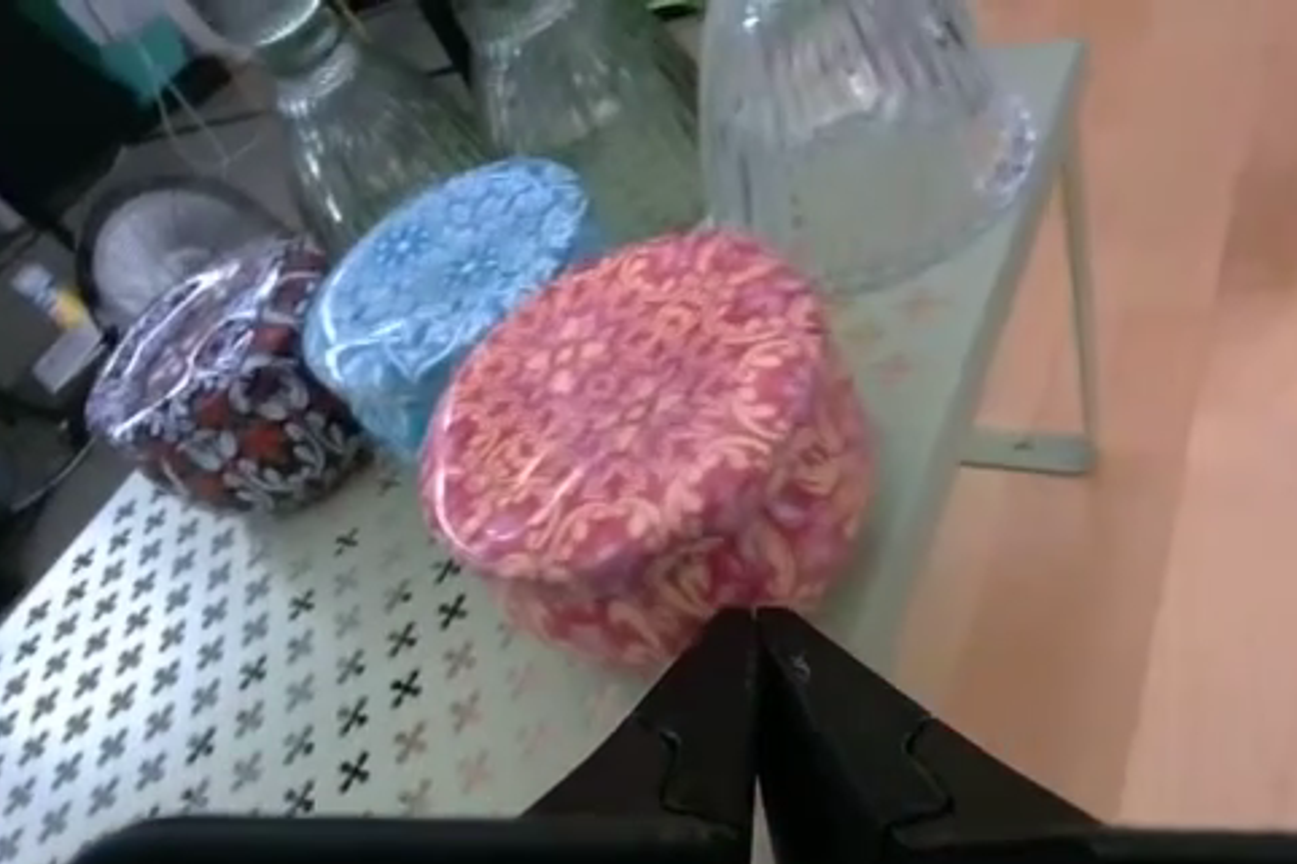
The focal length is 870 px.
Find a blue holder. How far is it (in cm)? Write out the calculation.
Location: (448, 270)
Opposite edges: (344, 400), (551, 159)
Span in pixels = sqrt((551 - 344)**2 + (400 - 159)**2) = 318 px
Physical span ~ 6.3 cm
Distance = focal length * physical span / span in pixels = 870 * 6.3 / 318 = 17.2 cm
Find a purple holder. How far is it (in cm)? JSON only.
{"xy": [216, 391], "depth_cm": 17.3}
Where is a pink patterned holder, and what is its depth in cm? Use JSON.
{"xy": [647, 445], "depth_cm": 10.8}
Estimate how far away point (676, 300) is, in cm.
12.3
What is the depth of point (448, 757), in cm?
14.5
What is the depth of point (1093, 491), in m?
0.281
